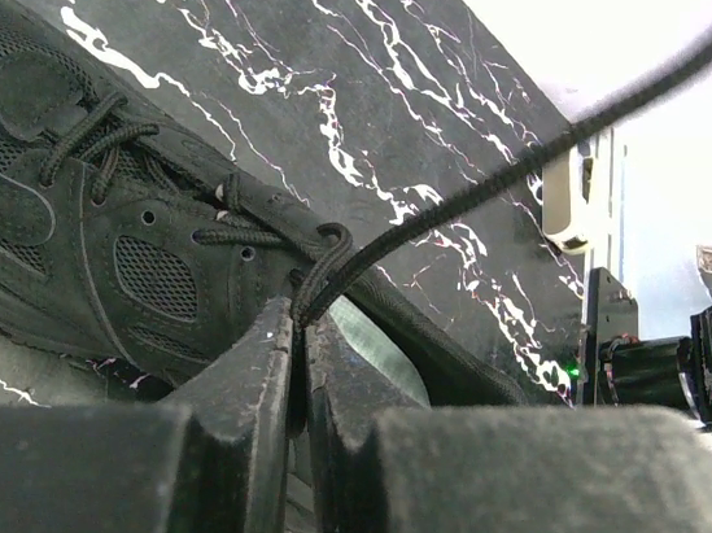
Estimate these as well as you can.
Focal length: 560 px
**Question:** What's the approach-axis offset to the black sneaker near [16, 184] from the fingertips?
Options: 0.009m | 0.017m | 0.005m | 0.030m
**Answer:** 0.030m

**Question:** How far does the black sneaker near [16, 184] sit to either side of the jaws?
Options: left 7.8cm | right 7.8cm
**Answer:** left 7.8cm

